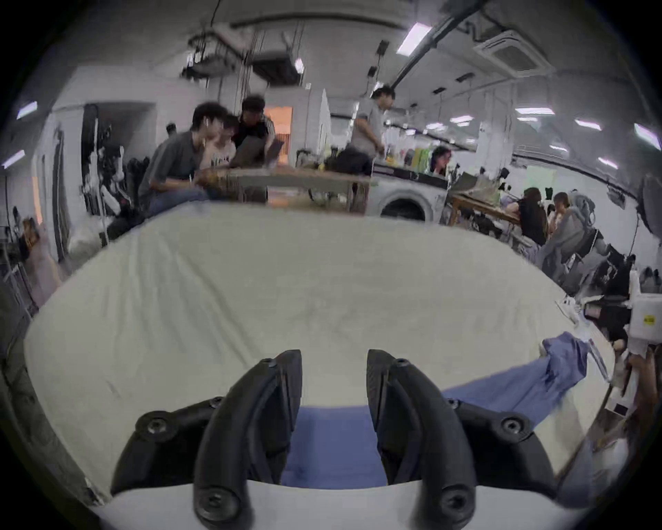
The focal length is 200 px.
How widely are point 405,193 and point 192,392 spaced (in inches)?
55.07

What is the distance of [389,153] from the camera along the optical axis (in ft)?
4.418

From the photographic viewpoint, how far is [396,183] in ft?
3.869

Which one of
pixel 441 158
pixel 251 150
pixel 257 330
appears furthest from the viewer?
pixel 441 158

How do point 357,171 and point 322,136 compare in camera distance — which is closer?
point 357,171

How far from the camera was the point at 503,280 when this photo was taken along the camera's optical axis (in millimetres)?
503

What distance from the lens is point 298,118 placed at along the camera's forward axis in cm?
467.3

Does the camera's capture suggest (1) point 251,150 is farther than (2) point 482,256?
Yes

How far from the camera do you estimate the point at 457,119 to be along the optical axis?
5035 millimetres

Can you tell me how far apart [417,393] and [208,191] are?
4.457 feet

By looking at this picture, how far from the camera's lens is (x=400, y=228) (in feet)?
2.700

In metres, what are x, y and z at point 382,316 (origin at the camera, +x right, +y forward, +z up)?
(0.091, 0.337, -0.091)

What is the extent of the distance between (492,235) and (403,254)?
4.190 metres

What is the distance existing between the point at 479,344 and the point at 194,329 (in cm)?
49.6

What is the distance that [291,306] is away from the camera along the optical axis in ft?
1.096

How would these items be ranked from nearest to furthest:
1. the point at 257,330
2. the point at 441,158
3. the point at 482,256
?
the point at 257,330 → the point at 482,256 → the point at 441,158

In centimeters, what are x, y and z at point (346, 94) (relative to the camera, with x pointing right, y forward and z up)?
(57.0, 546.3, 638.7)

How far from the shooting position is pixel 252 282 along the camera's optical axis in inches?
14.80

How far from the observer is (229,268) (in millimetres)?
407

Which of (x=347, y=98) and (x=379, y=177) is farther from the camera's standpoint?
(x=347, y=98)

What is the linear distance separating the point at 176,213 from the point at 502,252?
165.0 cm

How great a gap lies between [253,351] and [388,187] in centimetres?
124.3

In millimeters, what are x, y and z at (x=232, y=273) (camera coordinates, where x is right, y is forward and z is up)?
(-214, 391, -17)
